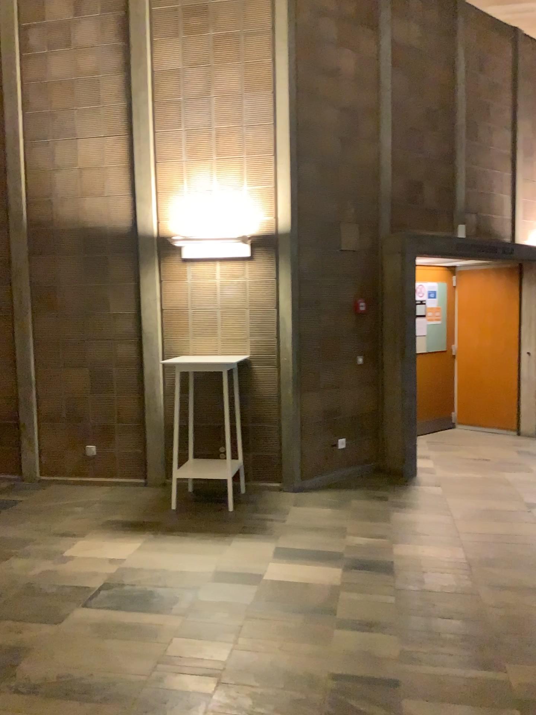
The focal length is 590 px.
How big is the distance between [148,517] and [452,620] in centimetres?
236

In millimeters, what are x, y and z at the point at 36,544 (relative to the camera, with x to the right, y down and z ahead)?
(-1538, 1300, 3951)

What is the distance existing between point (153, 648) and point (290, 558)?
1.17 m

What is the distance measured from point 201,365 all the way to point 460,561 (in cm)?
234

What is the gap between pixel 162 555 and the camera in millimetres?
3746

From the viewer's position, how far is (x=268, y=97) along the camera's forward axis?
4.90m

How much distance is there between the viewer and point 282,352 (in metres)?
4.95

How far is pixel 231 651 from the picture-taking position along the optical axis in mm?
2707

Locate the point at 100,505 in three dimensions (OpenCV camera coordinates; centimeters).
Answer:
(-132, 123, 469)

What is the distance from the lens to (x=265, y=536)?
13.3ft

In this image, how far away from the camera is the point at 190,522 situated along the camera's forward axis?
4340mm

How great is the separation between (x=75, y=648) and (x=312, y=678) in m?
1.11

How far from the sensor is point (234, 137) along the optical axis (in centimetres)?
497

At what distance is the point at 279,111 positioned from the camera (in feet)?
16.0

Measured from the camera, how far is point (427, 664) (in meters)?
2.59

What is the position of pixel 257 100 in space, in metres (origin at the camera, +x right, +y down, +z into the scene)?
(-0.08, -2.07, 4.91)

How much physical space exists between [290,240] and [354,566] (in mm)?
2625
